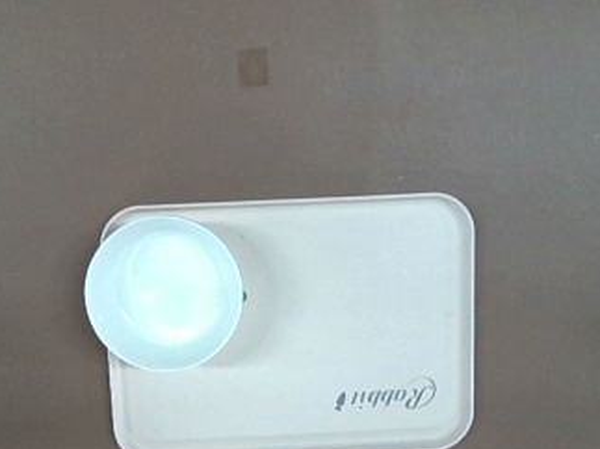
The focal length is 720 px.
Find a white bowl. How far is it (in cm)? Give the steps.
Pixel: (164, 294)
Opposite edges: (84, 293), (242, 293)
Apparent span = 242 - 84 = 158 px
Physical span ~ 12.0 cm
Distance = focal length * physical span / apparent span = 720 * 12.0 / 158 = 54.7 cm
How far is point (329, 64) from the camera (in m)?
0.573
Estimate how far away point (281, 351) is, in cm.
60.6
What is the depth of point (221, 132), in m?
0.580
